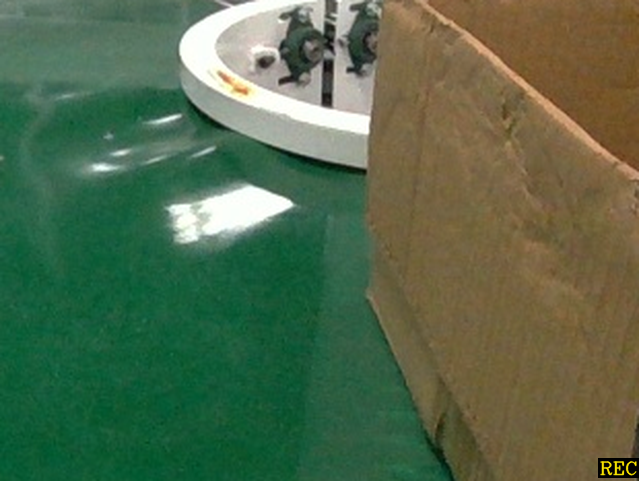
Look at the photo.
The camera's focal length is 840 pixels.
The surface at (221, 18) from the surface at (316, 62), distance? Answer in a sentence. A string stretched from the surface at (221, 18) to the surface at (316, 62) would measure 147 mm.
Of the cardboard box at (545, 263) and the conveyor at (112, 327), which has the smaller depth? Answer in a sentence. The nearer to the camera, of the cardboard box at (545, 263) and the conveyor at (112, 327), is the cardboard box.
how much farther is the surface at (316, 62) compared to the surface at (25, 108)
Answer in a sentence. Behind the surface at (25, 108), at a greater camera distance, sits the surface at (316, 62), by 256 mm.
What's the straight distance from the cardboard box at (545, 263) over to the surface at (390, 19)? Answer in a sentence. The distance separating the cardboard box at (545, 263) and the surface at (390, 19) is roughly 193 mm.
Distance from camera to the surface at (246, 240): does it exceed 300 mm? yes
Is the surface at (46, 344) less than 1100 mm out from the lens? yes
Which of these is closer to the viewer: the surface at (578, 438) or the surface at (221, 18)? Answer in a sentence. Between the surface at (578, 438) and the surface at (221, 18), the one that comes first in depth is the surface at (578, 438).
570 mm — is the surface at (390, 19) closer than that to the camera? yes
